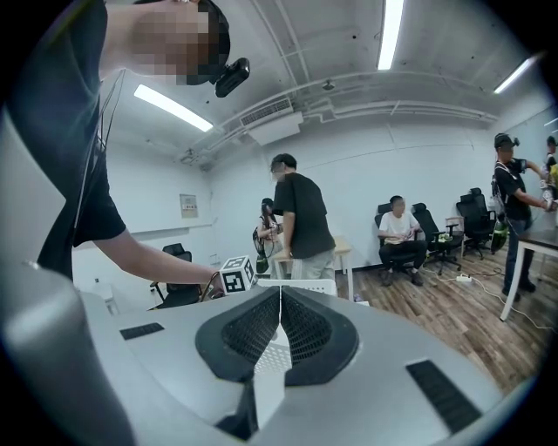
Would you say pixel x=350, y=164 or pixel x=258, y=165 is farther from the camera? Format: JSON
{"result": "pixel x=258, y=165"}
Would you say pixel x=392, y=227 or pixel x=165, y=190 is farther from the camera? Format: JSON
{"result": "pixel x=165, y=190"}
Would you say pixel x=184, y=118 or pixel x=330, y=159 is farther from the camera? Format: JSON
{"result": "pixel x=330, y=159"}
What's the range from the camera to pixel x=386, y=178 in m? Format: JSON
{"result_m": 1.94}
